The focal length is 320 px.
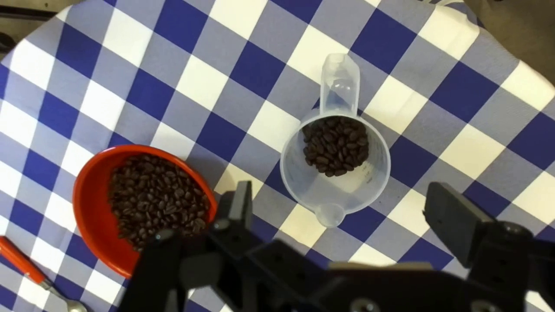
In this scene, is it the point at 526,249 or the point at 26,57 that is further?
the point at 26,57

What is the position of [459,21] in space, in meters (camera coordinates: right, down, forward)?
(0.160, -0.118, 0.279)

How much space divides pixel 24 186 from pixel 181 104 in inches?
10.06

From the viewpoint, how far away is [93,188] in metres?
0.35

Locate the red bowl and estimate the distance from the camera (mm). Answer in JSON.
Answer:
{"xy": [97, 216], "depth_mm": 365}

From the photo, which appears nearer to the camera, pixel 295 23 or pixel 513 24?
pixel 295 23

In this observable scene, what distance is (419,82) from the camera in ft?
0.98

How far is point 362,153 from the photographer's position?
310 millimetres

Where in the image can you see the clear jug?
(297, 166)

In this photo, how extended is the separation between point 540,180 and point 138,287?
14.91 inches

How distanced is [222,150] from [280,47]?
0.416 feet

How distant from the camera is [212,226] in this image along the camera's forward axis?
11.5 centimetres

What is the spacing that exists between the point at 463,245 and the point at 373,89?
0.21 metres

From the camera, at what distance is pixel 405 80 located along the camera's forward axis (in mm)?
300

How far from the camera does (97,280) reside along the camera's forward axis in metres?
0.46

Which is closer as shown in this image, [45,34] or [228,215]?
[228,215]

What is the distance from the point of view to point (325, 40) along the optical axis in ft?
0.98

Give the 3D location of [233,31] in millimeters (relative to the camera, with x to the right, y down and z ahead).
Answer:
(-43, -122, 310)

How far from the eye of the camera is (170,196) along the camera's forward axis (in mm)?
363
